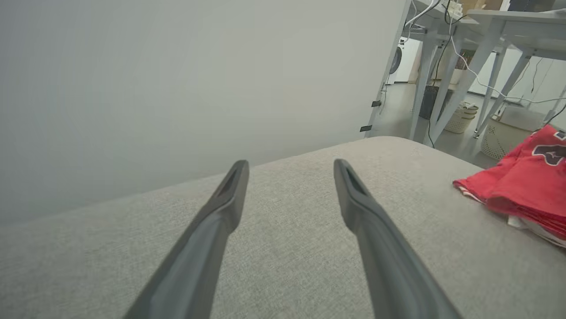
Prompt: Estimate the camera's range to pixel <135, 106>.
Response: About 38.7 cm.

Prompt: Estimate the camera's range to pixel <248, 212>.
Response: About 23.2 cm.

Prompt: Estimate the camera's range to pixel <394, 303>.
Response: About 5.3 cm.

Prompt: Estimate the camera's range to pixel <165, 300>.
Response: About 5.0 cm.

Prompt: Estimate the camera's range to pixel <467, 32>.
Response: About 100.4 cm.

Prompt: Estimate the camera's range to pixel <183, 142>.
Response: About 46.3 cm.

